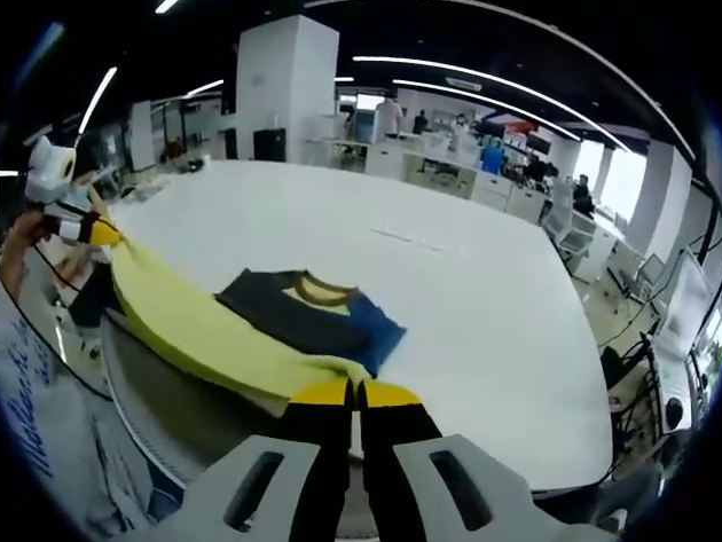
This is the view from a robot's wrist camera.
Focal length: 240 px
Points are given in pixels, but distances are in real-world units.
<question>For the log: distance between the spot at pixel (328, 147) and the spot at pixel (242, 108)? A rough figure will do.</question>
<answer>About 1.44 metres.</answer>
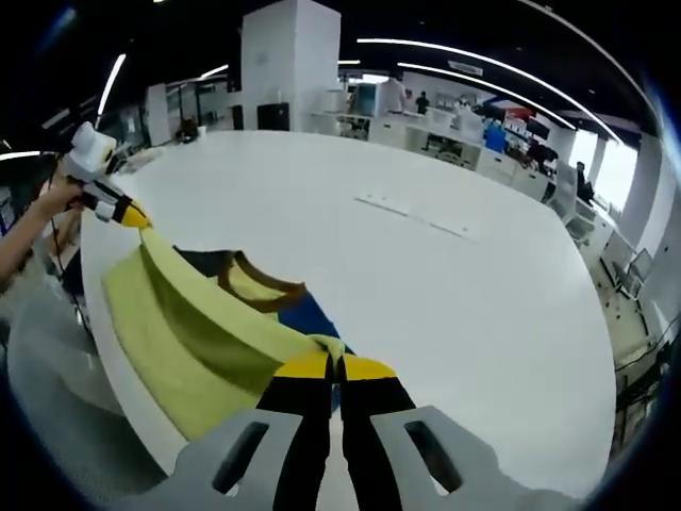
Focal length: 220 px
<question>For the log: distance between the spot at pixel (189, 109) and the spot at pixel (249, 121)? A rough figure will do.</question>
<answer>About 3.92 metres.</answer>
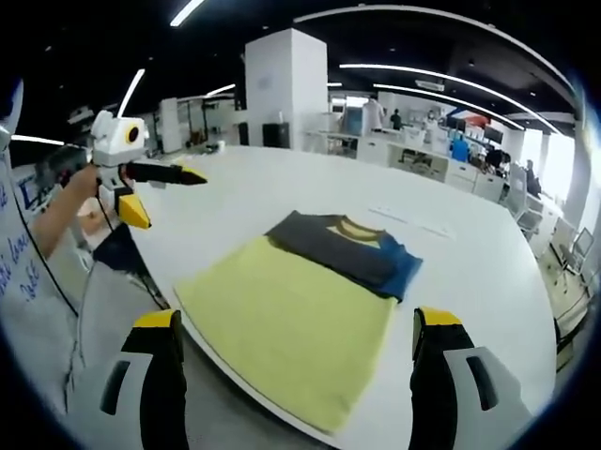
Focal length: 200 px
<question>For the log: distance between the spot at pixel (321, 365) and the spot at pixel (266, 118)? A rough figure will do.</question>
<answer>About 3.38 metres.</answer>
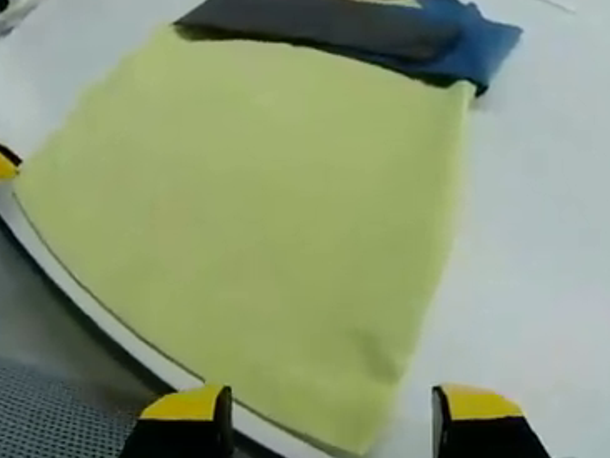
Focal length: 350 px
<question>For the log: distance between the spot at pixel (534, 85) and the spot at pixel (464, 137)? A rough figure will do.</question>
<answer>About 0.11 metres.</answer>
